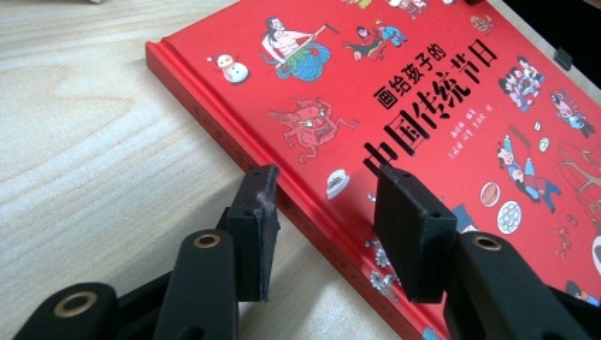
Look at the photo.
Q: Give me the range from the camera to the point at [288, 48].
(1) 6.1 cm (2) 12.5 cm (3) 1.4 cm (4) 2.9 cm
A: (2)
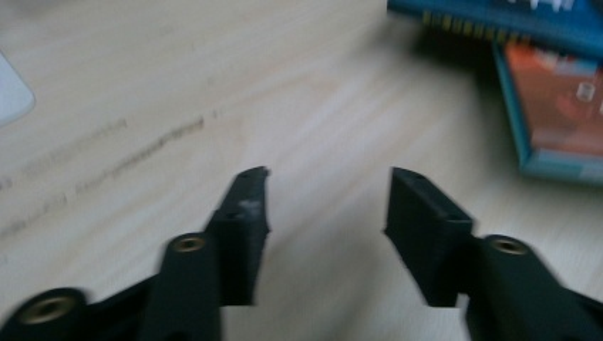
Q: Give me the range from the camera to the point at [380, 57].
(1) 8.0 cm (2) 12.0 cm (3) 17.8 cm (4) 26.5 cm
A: (3)
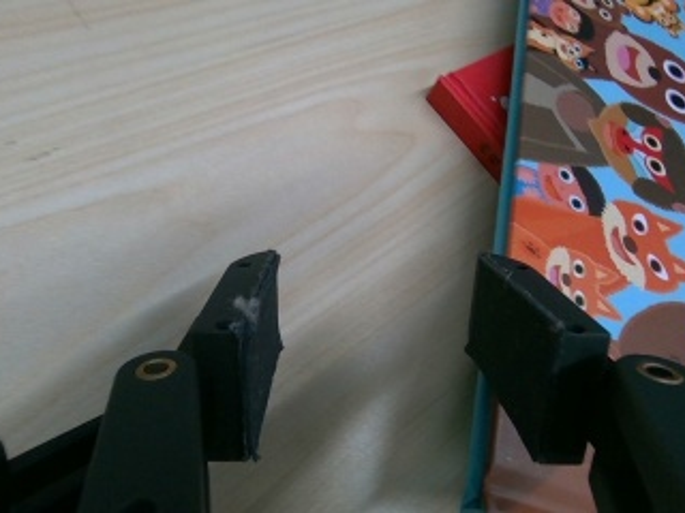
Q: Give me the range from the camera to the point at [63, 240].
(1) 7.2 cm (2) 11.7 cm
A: (2)
